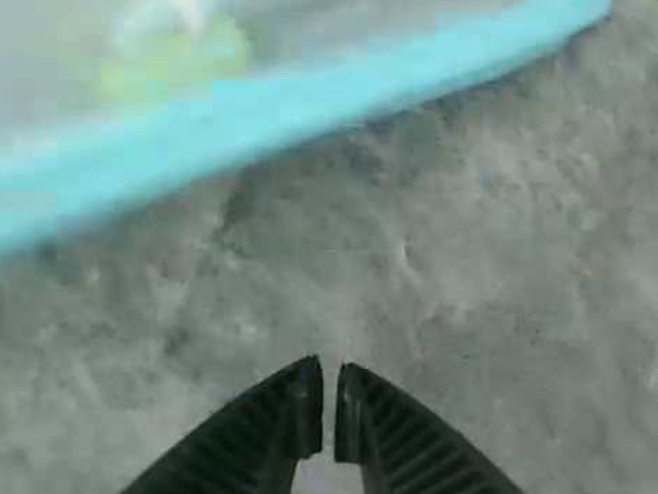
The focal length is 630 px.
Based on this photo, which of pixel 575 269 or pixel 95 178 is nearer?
pixel 95 178

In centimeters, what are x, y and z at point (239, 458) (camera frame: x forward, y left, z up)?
(10.0, 1.4, -3.4)

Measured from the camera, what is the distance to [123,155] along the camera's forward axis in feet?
0.506

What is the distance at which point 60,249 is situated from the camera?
0.570 feet

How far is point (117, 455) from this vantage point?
0.568ft

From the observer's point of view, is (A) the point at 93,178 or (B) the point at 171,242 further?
(B) the point at 171,242

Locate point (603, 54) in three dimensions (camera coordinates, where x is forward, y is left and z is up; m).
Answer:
(0.189, -0.084, 0.059)

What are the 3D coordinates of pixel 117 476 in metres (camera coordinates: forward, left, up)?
(0.173, 0.057, -0.062)

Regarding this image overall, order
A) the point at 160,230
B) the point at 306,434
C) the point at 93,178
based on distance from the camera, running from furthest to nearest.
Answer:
the point at 160,230 → the point at 93,178 → the point at 306,434

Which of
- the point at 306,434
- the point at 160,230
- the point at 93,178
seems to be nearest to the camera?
the point at 306,434

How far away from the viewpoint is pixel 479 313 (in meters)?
0.183

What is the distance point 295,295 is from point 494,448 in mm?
75

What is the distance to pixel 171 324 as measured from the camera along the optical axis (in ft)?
0.575

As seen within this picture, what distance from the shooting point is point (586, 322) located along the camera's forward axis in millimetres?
186

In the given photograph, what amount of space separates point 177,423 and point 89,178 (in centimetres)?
6.9

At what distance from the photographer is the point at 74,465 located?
172mm

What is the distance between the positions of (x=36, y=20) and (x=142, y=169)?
57 millimetres

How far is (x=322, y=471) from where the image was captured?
17.8cm

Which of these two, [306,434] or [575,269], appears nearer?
[306,434]

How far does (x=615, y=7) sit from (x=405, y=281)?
0.107 m

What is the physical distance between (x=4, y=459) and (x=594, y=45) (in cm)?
20.4

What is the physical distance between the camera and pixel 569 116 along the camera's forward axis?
0.614 ft

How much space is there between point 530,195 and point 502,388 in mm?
59
